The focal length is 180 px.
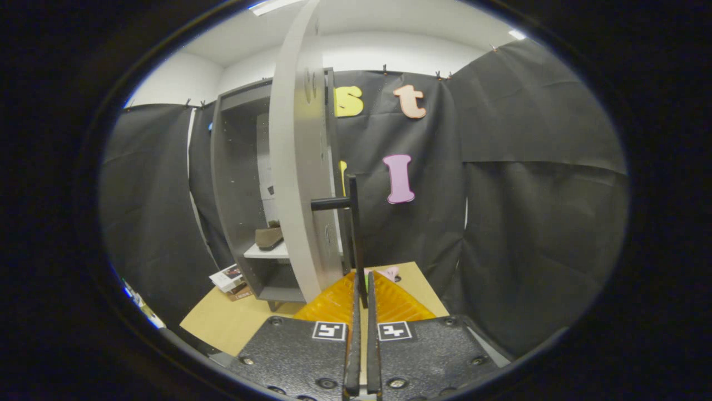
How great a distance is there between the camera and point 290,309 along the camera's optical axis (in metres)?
0.247

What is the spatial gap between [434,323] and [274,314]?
28.8cm

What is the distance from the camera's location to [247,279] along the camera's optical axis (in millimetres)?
197

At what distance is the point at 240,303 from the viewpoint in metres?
0.240

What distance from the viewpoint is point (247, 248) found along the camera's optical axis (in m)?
0.221

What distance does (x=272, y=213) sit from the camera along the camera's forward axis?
0.297 metres

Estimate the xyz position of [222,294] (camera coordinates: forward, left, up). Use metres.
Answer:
(0.250, 0.289, -0.207)

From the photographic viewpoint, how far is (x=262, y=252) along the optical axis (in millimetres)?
213

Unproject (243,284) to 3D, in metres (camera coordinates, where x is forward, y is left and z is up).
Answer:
(0.268, 0.227, -0.169)

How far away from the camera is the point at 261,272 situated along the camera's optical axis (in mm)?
240

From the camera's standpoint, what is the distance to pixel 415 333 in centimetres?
5.4

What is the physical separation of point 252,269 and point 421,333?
0.252 meters

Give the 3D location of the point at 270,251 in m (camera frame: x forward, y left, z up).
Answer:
(0.219, 0.124, -0.068)

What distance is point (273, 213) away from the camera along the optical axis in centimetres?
29.8

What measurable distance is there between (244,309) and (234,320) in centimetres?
3.7
